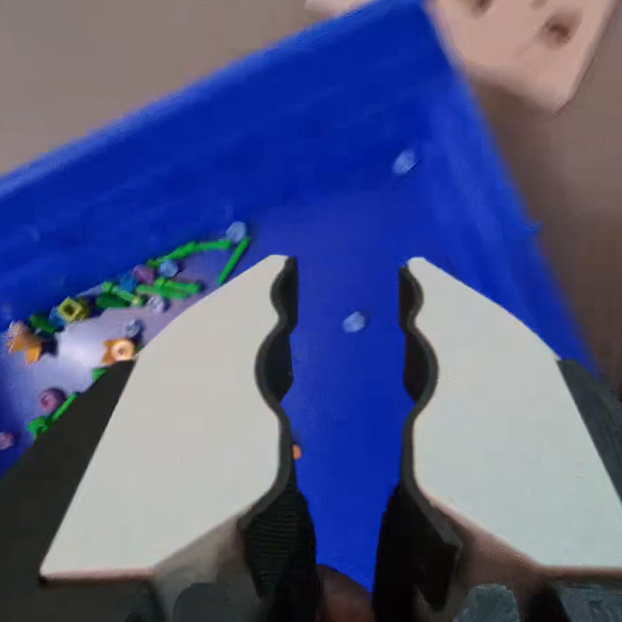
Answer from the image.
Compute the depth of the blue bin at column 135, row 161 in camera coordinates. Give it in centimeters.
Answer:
16.1 centimeters
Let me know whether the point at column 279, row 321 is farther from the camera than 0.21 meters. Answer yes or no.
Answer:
no
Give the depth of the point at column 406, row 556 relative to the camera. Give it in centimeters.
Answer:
23.1 centimeters
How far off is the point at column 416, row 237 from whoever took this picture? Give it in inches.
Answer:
9.2 inches
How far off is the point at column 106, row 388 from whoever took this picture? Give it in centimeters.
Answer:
9.1 centimeters
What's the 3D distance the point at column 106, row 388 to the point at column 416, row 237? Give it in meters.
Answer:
0.170 meters
